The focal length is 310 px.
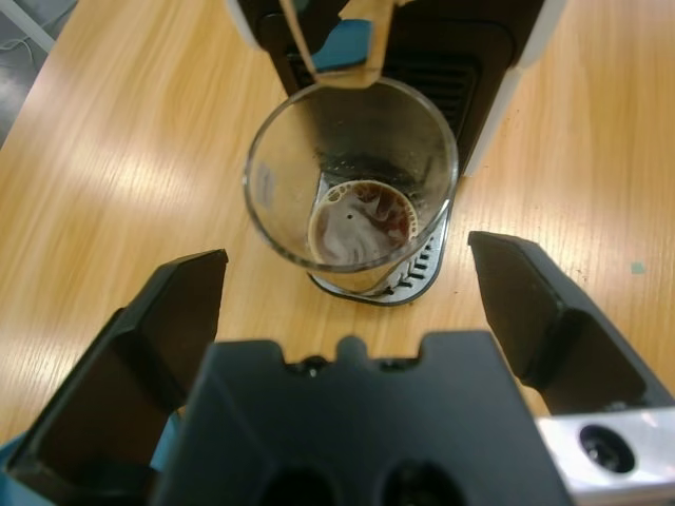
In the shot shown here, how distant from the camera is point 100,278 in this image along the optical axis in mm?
235

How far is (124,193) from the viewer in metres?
0.249

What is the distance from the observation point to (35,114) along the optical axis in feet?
0.929

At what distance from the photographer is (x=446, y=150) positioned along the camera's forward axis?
0.342 feet

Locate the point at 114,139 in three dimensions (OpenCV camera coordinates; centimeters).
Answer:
(-19.4, -11.3, 26.2)

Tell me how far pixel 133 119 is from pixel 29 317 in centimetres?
17.9

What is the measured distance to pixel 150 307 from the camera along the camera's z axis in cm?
7.7

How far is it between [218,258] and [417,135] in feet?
0.290

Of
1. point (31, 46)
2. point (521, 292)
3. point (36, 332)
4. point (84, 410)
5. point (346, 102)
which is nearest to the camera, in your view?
point (84, 410)

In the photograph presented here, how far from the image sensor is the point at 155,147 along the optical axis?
0.254 m

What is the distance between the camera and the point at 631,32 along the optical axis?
0.718 ft

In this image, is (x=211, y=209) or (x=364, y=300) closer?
(x=364, y=300)

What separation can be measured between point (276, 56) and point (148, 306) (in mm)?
97

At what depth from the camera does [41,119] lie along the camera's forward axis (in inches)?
11.03

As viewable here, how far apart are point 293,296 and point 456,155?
5.59 inches

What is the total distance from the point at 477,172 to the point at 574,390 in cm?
17.3

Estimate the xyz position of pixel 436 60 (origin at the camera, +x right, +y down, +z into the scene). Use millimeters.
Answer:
(30, -71, 103)

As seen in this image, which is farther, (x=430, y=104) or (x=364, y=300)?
(x=364, y=300)

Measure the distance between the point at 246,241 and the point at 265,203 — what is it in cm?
11.4

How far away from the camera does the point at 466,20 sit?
0.089 meters

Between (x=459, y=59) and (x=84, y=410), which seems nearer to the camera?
(x=84, y=410)

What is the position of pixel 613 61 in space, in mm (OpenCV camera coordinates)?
(192, -151, 216)

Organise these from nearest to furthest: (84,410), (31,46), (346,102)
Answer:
(84,410), (346,102), (31,46)
